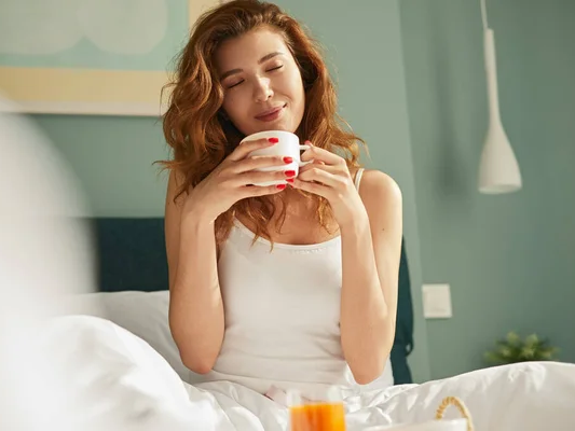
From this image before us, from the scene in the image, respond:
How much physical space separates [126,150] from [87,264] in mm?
356

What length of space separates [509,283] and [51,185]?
1.61 m

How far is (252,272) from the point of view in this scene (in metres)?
1.49

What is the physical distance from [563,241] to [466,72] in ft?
2.34

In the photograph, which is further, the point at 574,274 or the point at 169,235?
the point at 574,274

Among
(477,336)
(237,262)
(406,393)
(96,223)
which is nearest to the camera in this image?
(406,393)

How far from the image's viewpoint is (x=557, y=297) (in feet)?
8.69

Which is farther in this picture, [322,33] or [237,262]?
[322,33]

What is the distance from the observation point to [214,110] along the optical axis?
155cm

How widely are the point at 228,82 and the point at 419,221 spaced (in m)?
1.28

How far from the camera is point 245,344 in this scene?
1.47 meters

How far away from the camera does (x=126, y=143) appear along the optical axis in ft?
7.01

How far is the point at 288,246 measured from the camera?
1511 mm

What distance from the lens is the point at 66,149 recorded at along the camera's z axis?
2.09 m

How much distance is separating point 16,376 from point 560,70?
243 cm

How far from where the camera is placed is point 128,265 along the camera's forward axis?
205 centimetres

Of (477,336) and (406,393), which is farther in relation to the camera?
(477,336)

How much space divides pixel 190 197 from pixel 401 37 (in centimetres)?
155

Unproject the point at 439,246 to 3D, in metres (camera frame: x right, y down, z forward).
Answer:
(0.54, 0.11, 2.63)

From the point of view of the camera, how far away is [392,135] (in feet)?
7.71

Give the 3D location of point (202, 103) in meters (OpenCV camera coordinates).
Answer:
(-0.18, -0.23, 1.51)

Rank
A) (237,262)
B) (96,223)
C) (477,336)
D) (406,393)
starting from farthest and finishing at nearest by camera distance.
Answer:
(477,336) → (96,223) → (237,262) → (406,393)

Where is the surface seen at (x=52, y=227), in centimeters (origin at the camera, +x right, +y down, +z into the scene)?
(-66, 3, 204)
